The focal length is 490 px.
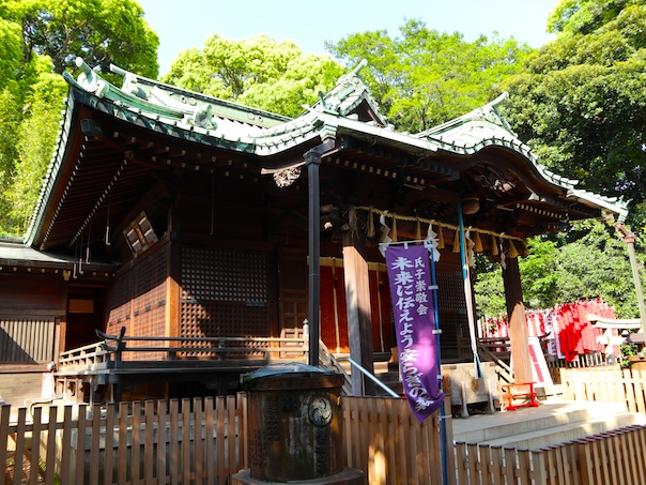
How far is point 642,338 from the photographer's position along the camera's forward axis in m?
13.4

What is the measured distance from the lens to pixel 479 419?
8.09 metres

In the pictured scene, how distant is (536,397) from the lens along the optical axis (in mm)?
10457

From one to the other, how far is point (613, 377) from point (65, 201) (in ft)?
38.6

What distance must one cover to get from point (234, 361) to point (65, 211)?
5.41m

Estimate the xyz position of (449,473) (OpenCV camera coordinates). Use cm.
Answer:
(116, 212, 455)

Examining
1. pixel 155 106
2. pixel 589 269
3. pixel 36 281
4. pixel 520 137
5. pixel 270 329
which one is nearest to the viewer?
pixel 155 106

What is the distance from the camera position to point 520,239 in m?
11.8

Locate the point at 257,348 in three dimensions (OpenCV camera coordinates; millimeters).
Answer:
(-1170, 1879, 8730)

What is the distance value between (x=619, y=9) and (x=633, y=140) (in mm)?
7812

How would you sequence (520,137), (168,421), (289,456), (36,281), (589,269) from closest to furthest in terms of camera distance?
(289,456)
(168,421)
(36,281)
(589,269)
(520,137)

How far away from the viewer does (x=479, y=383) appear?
8.61 meters

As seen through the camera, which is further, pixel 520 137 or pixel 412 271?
pixel 520 137

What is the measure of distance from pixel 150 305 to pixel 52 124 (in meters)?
14.3

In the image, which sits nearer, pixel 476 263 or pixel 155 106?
pixel 155 106

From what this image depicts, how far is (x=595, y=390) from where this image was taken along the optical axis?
1061cm

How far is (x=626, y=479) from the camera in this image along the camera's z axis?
4678 millimetres

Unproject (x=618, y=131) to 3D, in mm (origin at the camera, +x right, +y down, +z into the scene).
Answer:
(14609, -5501, 24784)

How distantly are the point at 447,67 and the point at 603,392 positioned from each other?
83.8 feet

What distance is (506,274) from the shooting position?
1160cm

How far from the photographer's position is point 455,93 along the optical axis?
2847 centimetres

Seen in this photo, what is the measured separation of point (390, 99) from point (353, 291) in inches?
972

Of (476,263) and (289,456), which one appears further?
(476,263)
